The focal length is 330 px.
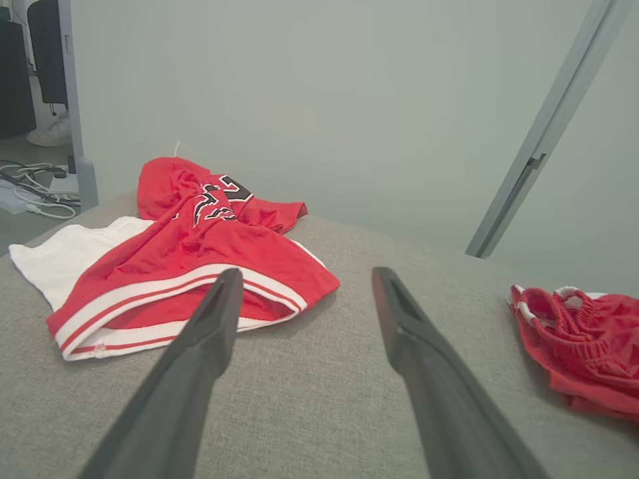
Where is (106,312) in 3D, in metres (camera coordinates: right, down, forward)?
(-0.143, 0.049, 0.218)

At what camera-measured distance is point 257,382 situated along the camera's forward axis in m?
0.222

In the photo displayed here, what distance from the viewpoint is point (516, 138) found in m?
0.672

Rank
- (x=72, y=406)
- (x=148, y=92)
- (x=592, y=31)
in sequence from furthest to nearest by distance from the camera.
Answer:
(x=148, y=92), (x=592, y=31), (x=72, y=406)

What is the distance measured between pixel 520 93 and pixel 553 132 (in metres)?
0.114

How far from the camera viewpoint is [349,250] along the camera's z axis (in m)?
0.406

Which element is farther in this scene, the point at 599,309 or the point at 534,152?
the point at 534,152

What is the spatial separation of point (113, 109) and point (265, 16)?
0.412 metres

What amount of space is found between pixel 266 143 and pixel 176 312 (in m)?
0.552

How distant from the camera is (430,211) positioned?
769mm

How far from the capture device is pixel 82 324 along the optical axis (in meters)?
0.205

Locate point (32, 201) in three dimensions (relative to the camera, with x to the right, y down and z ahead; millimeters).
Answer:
(-966, -128, 1063)

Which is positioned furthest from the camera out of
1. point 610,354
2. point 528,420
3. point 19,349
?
point 610,354

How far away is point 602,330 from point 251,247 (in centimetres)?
31.4

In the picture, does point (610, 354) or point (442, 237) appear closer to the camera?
point (610, 354)

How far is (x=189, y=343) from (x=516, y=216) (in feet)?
2.769

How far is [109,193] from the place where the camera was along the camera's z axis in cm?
85.1

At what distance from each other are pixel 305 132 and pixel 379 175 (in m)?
0.191

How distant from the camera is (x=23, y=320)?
0.228 meters

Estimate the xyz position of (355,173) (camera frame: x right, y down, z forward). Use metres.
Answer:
(0.082, -0.149, 0.746)

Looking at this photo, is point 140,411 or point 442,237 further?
point 442,237

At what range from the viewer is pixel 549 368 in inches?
10.16

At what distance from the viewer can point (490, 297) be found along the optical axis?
0.379 metres
